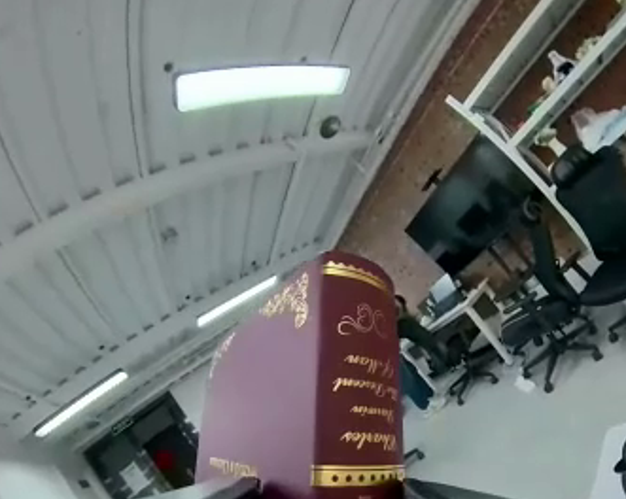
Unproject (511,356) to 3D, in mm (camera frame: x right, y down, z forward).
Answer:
(1976, 938, 2300)

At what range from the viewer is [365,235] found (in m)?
4.19

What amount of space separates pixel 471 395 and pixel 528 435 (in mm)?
1175

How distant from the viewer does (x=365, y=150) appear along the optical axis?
3.64 m

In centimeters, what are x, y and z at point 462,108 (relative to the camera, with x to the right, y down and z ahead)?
(110.1, -114.5, 207.4)

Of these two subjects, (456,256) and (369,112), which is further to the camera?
(369,112)

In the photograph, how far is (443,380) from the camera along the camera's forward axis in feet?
10.72

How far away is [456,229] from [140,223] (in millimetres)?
2825

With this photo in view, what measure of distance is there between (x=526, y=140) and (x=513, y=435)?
2.19 metres

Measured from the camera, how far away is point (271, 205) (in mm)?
3512

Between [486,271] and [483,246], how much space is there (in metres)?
0.59

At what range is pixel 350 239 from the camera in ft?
14.57

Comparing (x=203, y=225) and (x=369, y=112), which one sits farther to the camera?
(x=369, y=112)

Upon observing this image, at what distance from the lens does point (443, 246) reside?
280.2 cm

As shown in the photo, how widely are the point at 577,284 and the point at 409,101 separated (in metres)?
2.43

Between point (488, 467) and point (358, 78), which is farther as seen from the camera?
point (358, 78)

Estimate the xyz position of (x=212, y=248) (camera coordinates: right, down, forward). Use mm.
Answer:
(-1143, -43, 3271)

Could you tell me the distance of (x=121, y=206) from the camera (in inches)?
73.31

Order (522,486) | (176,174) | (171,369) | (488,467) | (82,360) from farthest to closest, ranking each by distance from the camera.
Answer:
(171,369) > (82,360) > (176,174) > (488,467) > (522,486)

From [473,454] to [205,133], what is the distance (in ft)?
10.11

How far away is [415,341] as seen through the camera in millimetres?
2645

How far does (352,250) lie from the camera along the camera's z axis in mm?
4477

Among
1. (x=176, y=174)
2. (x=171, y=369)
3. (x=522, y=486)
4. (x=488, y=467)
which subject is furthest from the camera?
(x=171, y=369)
